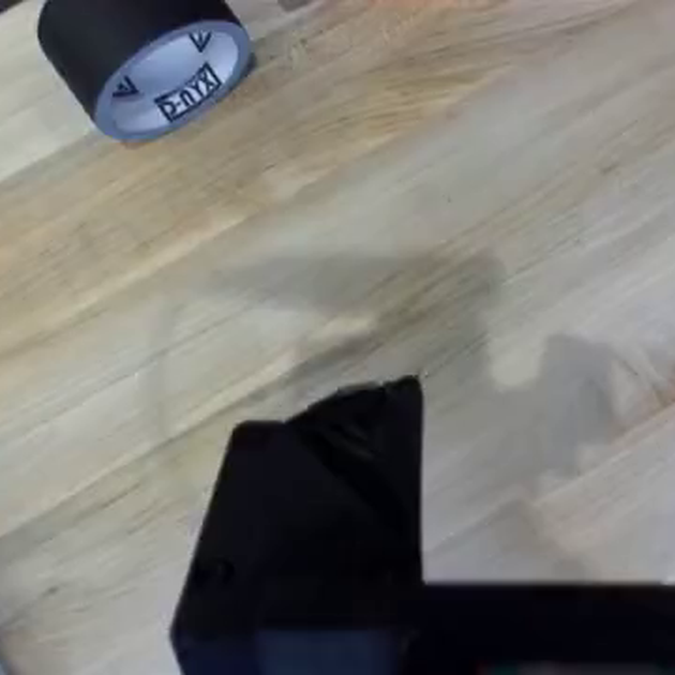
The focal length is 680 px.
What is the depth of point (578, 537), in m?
0.42
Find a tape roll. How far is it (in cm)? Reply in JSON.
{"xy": [162, 77], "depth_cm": 39.9}
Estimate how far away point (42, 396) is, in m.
0.40
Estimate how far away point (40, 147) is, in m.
0.41
